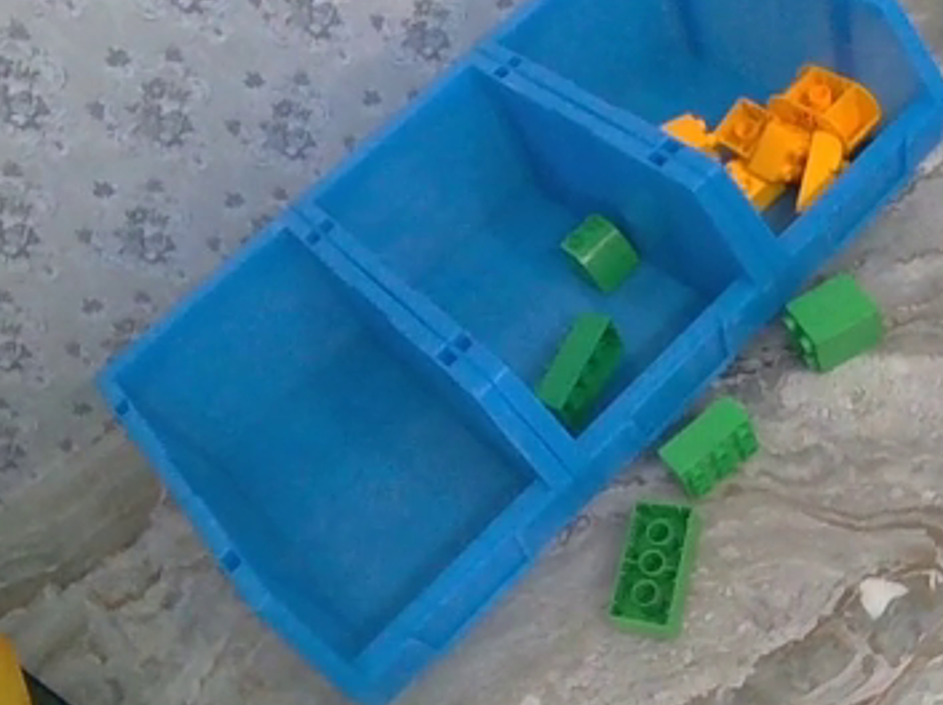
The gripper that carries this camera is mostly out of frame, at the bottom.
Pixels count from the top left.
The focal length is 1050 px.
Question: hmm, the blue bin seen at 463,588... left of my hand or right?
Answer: left

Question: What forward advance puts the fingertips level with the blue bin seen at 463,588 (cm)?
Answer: approx. 33.4 cm

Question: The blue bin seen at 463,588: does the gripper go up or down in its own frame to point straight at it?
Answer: down

